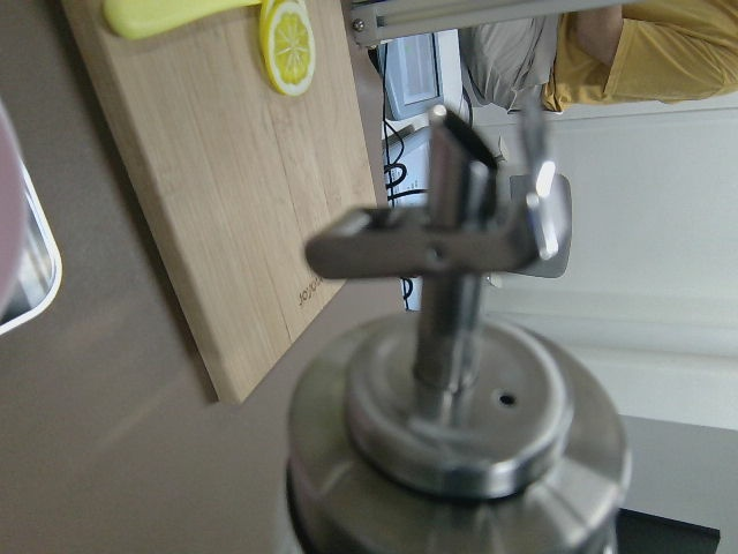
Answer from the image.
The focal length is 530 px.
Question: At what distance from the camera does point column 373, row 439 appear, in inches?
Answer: 5.9 in

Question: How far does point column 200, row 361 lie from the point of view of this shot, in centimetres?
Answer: 31.9 cm

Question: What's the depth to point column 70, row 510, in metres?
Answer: 0.247 m

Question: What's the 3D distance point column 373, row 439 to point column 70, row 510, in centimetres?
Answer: 18.2 cm

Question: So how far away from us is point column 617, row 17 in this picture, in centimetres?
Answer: 115.3 cm

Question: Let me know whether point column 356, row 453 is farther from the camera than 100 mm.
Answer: Yes

